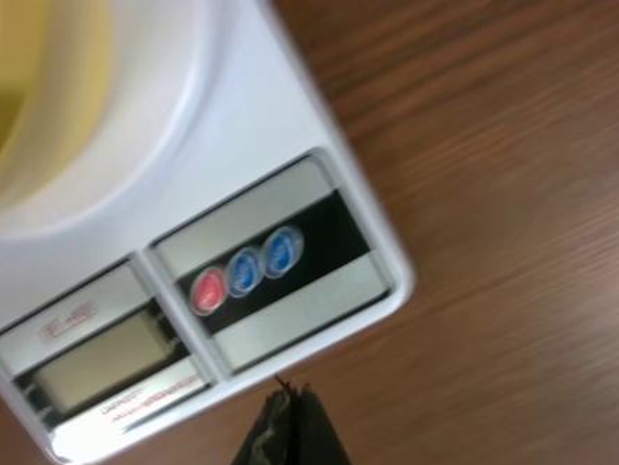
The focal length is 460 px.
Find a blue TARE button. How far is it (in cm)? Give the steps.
Location: (281, 252)
Endpoints: (264, 268), (300, 232)
Size in the image = √((300 − 264)² + (268 − 232)²) = 51 px
Actual size ≈ 1.7 cm
Depth = focal length × actual size / size in the image = 460 × 1.7 / 51 = 15.3 cm
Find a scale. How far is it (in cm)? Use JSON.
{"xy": [200, 257], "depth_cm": 15.7}
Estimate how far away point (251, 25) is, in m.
0.145
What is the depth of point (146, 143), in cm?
14.0
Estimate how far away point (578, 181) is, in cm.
16.2
